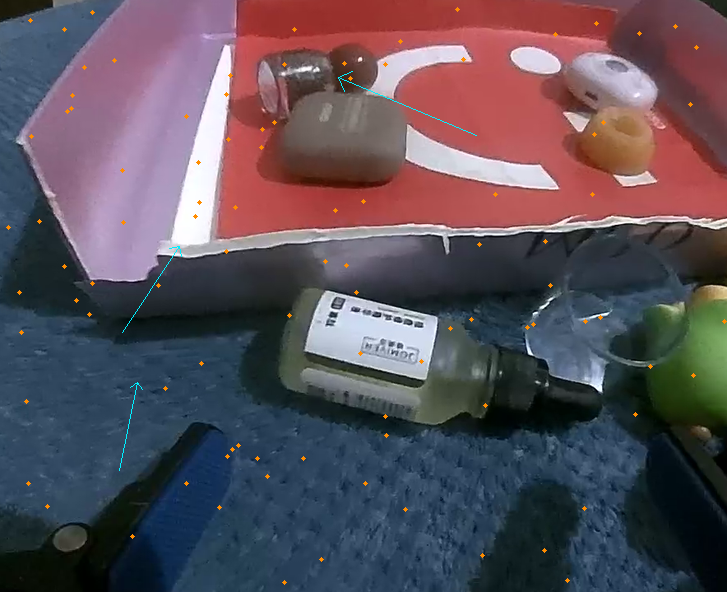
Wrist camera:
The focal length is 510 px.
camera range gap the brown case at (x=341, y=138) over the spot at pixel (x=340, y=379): 6.1 cm.
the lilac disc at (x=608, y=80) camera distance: 22.7 cm.
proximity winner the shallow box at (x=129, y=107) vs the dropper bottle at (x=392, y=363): The dropper bottle.
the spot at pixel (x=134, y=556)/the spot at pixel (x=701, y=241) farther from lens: The spot at pixel (x=701, y=241).
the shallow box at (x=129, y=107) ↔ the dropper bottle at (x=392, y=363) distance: 14.6 cm.
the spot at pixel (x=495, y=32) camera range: 29.0 cm.
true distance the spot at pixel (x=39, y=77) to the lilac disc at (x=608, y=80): 34.3 cm.
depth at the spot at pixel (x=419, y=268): 13.7 cm.
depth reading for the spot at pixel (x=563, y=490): 12.2 cm.
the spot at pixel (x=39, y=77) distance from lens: 25.7 cm.
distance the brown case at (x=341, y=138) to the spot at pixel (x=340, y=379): 10.0 cm.
